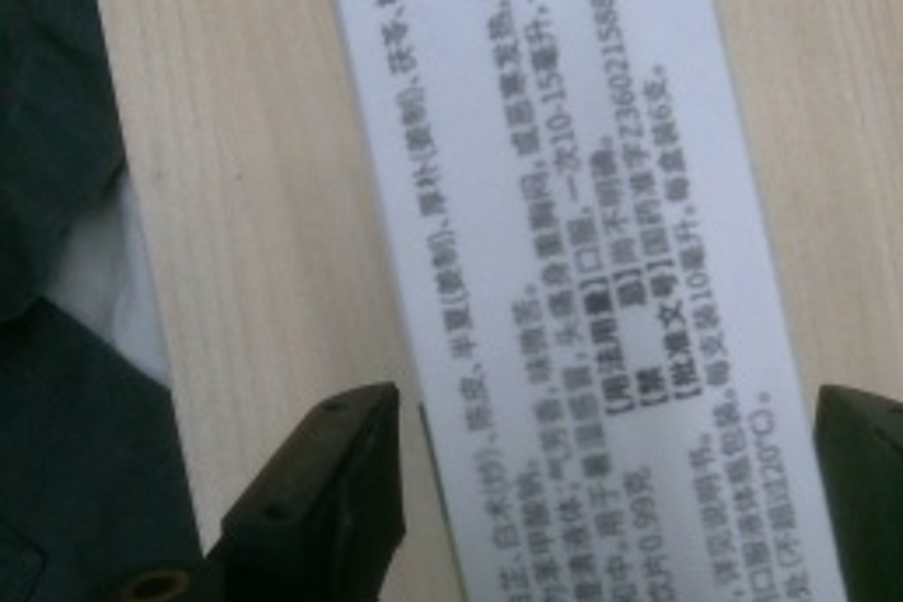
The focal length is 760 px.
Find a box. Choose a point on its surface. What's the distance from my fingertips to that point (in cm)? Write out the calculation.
Where the fingertips would meet: at (594, 429), depth ~ 11.2 cm
Box: at (603, 544), depth ~ 5.4 cm
Forward = object depth - fingertip depth = 5.4 - 11.2 = -5.8 cm
Right of the fingertips ~ -0.4 cm
Down from the fingertips ~ 0.5 cm
Total distance = sqrt(forward**2 + right**2 + down**2) = sqrt((-5.8)**2 + (-0.4)**2 + 0.5**2) = 5.8 cm
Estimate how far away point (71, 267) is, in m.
0.212
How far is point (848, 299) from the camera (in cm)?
14.7
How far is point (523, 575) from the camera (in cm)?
5.5
